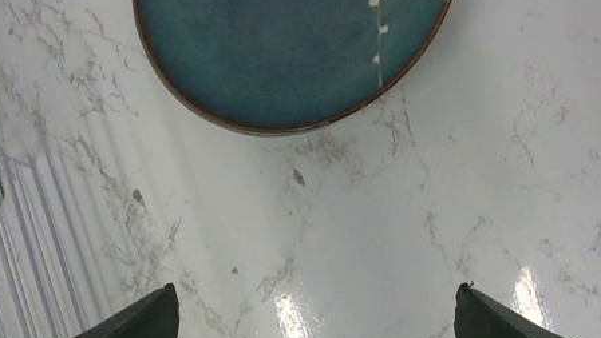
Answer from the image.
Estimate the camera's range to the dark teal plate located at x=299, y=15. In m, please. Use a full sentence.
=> From the viewpoint of this photo, the dark teal plate is 0.334 m away.
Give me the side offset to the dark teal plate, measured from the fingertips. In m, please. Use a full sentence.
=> With respect to the gripper tips, the lateral displacement of the dark teal plate is 0.011 m to the left.
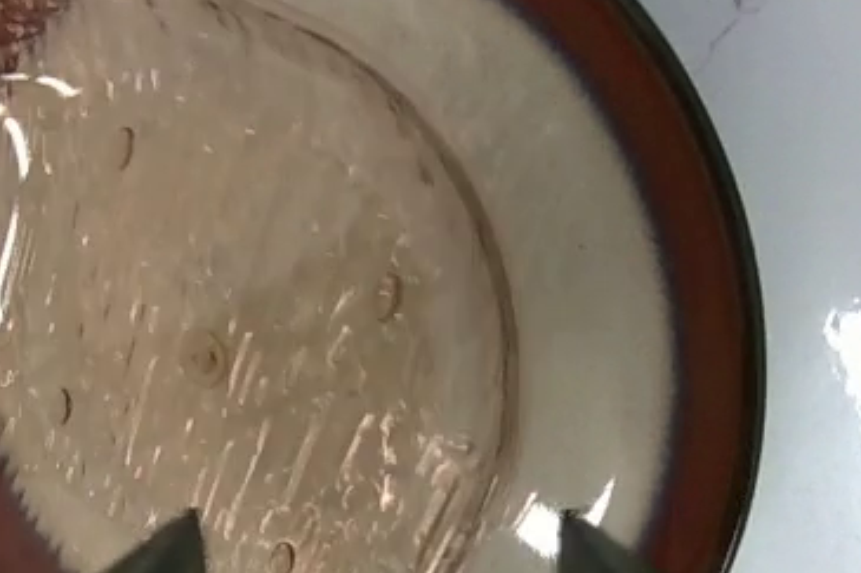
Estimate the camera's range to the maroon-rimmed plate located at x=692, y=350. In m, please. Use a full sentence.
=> From the viewpoint of this photo, the maroon-rimmed plate located at x=692, y=350 is 0.155 m away.
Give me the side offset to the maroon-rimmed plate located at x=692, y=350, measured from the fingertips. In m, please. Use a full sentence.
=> With respect to the gripper tips, the lateral displacement of the maroon-rimmed plate located at x=692, y=350 is 0.053 m to the right.
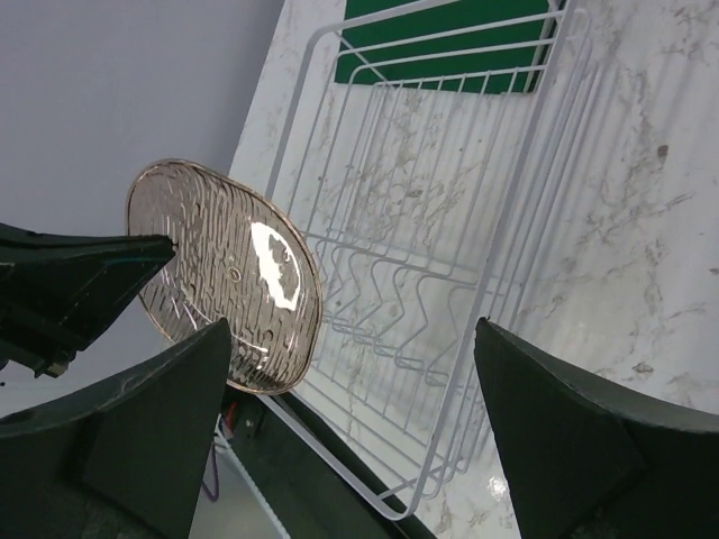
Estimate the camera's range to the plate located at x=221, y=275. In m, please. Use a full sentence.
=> From the viewpoint of this photo, the plate located at x=221, y=275 is 0.286 m away.
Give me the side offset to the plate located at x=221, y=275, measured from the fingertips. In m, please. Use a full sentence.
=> With respect to the gripper tips, the lateral displacement of the plate located at x=221, y=275 is 0.086 m to the left.
